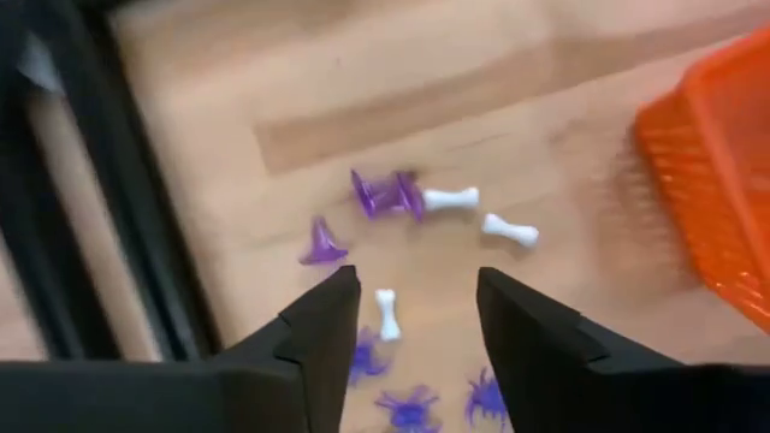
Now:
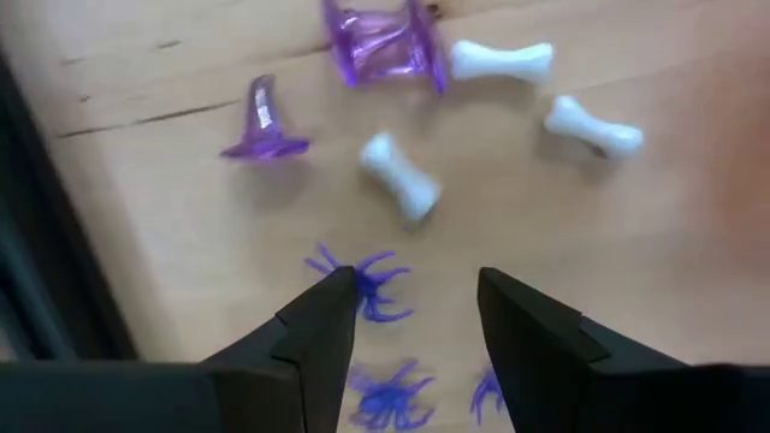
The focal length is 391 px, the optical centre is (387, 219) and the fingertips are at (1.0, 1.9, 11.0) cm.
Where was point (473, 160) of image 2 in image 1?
[444, 254]
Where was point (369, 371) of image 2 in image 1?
[394, 394]
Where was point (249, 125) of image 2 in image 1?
[313, 243]
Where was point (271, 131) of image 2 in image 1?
[326, 245]
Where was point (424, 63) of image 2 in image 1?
[409, 203]
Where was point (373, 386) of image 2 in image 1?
[398, 405]
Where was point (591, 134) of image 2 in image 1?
[508, 233]
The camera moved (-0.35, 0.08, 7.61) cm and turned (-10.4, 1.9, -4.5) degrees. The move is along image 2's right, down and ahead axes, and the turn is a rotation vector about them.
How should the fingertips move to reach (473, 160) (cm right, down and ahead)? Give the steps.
Match in image 1: (444, 254)
Lens distortion: small
With the camera's turn undone = (444, 254) rotated by (10.4, -1.9, 4.5) degrees = (431, 187)
Disparity in x = 431 - 473 = -42 px
Pixels from centre = 431 - 387 = 44 px
Depth = (focal length * move right - pixels from centre * move ahead) / disparity = (391 * (-0.35) - 44 * 7.61) / (-42) = (-136.85 - 334.84) / (-42) = -471.69 / (-42) = 11.2 cm
Right of the camera = (x - centre x) * depth / focal length = (473 - 387) * 11.2 / 391 = 2.5 cm
Down from the camera = (y - centre y) * depth / focal length = (160 - 219) * 11.2 / 391 = -1.7 cm
From the fingertips = (right, down, depth) - fingertips = (2.5, -1.7, 11.2) - (1.0, 1.9, 11.0) = (1.5, -3.6, 0.2) cm
Between the fingers? no
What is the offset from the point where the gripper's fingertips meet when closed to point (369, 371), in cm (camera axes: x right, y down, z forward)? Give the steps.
Match in image 1: (394, 394)
Lens distortion: small
With the camera's turn undone = (394, 394) rotated by (10.4, -1.9, 4.5) degrees = (371, 314)
Disparity in y = 314 - 371 = -57 px
Pixels from centre = 314 - 219 = 95 px
Depth = (focal length * move down - pixels from centre * move ahead) / disparity = (391 * 0.08 - 95 * 7.61) / (-57) = (31.28 - 722.95) / (-57) = -691.67 / (-57) = 12.1 cm
Right of the camera = (x - centre x) * depth / focal length = (369 - 387) * 12.1 / 391 = -0.6 cm
Down from the camera = (y - centre y) * depth / focal length = (371 - 219) * 12.1 / 391 = 4.7 cm
From the fingertips = (right, down, depth) - fingertips = (-0.6, 4.7, 12.1) - (1.0, 1.9, 11.0) = (-1.6, 2.8, 1.1) cm
Between the fingers? no
